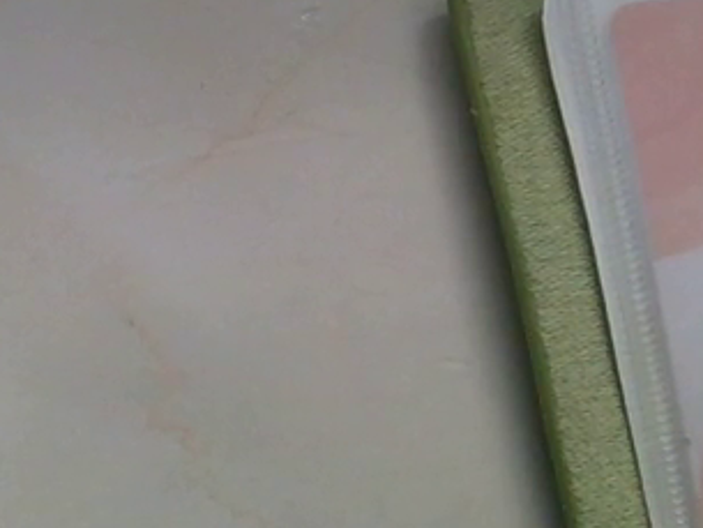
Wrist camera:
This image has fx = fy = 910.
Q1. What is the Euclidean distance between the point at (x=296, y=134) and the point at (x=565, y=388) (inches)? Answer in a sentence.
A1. Between the point at (x=296, y=134) and the point at (x=565, y=388), the distance is 1.6 in.

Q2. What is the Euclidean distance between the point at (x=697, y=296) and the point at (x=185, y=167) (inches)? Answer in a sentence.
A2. Between the point at (x=697, y=296) and the point at (x=185, y=167), the distance is 2.3 in.

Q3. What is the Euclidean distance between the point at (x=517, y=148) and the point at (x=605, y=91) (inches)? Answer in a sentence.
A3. Between the point at (x=517, y=148) and the point at (x=605, y=91), the distance is 0.5 in.

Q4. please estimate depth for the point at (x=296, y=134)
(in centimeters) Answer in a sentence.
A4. In this image, the depth of the point at (x=296, y=134) is roughly 10.6 cm.

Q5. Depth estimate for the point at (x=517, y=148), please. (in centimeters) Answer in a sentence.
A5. In camera coordinates, the point at (x=517, y=148) has a depth of 10.6 cm.

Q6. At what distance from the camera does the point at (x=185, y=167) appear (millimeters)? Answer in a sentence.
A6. The camera is separated from the point at (x=185, y=167) by 103 mm.

